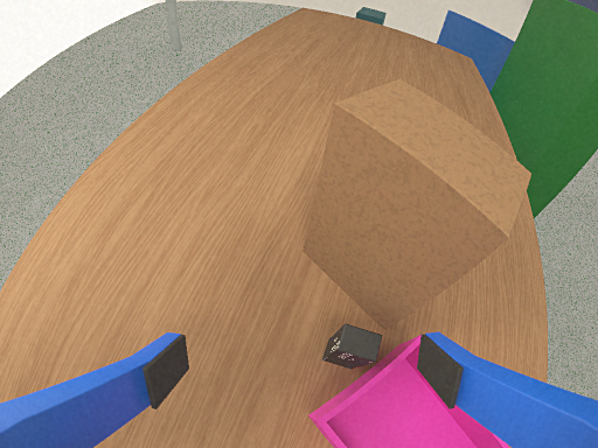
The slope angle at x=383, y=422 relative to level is 0 deg.
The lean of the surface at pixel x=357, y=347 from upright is 89 deg.
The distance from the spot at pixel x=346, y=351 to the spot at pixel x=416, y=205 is 8.7 cm.
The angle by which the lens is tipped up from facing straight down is 34 deg.
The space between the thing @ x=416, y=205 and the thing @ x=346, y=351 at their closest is 2.6 cm.
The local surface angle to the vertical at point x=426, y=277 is 0 deg.
